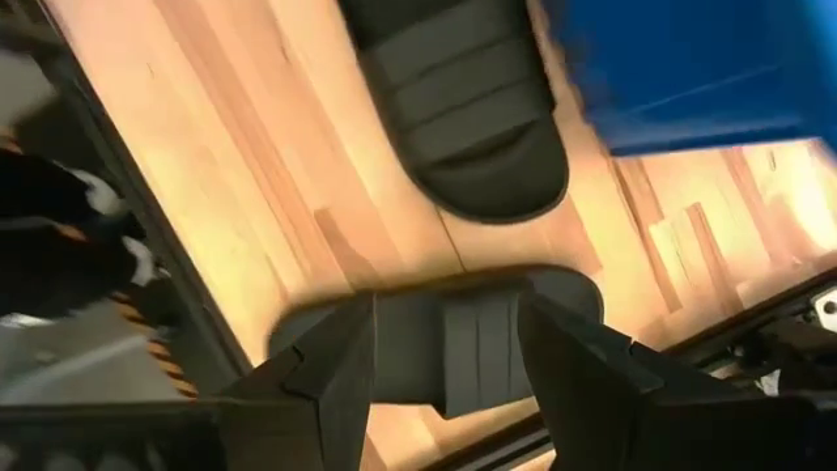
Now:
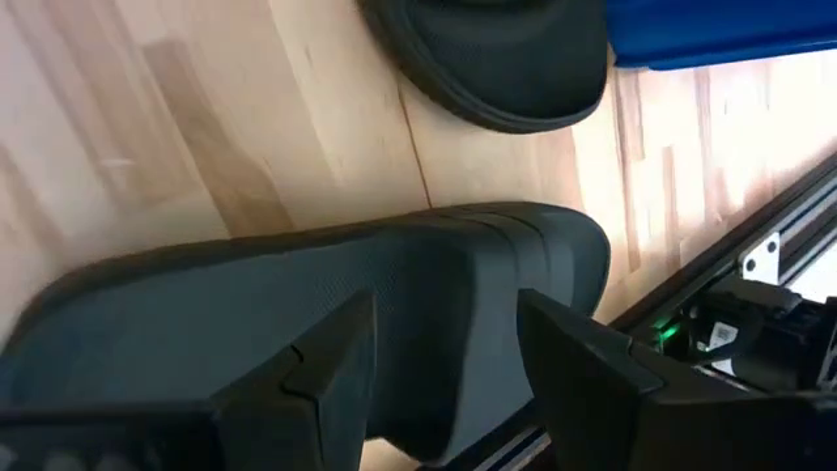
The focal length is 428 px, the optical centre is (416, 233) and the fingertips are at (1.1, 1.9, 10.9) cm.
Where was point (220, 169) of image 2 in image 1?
[347, 262]
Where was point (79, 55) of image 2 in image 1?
[291, 220]
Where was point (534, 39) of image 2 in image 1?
[508, 168]
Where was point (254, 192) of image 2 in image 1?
[363, 271]
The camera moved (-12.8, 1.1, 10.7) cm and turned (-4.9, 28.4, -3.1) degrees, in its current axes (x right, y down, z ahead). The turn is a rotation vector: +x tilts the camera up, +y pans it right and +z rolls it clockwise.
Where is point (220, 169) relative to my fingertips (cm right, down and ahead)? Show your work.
In image 1: (347, 262)
Lens distortion: small
Corrected for the turn = (347, 262) rotated by (4.9, -28.4, 3.1) degrees = (86, 216)
Parallax in x = 86 - 220 = -134 px
Pixels from centre = 86 - 416 = -330 px
Depth = (focal length * move right - pixels from centre * move ahead) / parallax = (428 * (-12.8) - (-330) * 10.7) / (-134) = (-5478.4 - (-3531)) / (-134) = -1947.4 / (-134) = 14.5 cm
Right of the camera = (x - centre x) * depth / focal length = (220 - 416) * 14.5 / 428 = -6.6 cm
Down from the camera = (y - centre y) * depth / focal length = (169 - 233) * 14.5 / 428 = -2.2 cm
From the fingertips = (right, down, depth) - fingertips = (-6.6, -2.2, 14.5) - (1.1, 1.9, 10.9) = (-7.7, -4.1, 3.6) cm
Between the fingers? no
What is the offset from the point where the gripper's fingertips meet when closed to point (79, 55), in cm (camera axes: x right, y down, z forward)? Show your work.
In image 1: (291, 220)
Lens distortion: small
Corrected for the turn = (291, 220) rotated by (4.9, -28.4, 3.1) degrees = (-7, 155)
Parallax in y = 155 - 55 = 100 px
Pixels from centre = 155 - 233 = -78 px
Depth = (focal length * move down - pixels from centre * move ahead) / parallax = (428 * 1.1 - (-78) * 10.7) / 100 = (470.8 - (-834.6)) / 100 = 1305.4 / 100 = 13.1 cm
Right of the camera: about -10.5 cm
Down from the camera: about -5.5 cm
From the fingertips = (right, down, depth) - fingertips = (-10.5, -5.5, 13.1) - (1.1, 1.9, 10.9) = (-11.6, -7.4, 2.2) cm
Between the fingers? no
